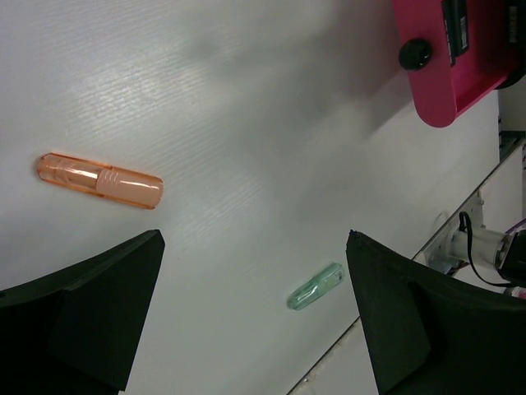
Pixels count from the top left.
Q: Suppose a detector swapped the horizontal pixel positions of the orange cap at column 117, row 184 and the round black knob, with x growing rightward. Would the x-value it gives the orange cap at column 117, row 184 be too small or too large?
(A) too small
(B) too large
A: (B) too large
Q: If a hook dragged the round black knob horizontally until it lined up with the picture's centre, would it move right or left?
(A) left
(B) right
A: (A) left
Q: With scissors working down from the picture's top, which of the orange cap at column 117, row 184 or the round black knob do they reach first?
(A) the round black knob
(B) the orange cap
A: (A) the round black knob
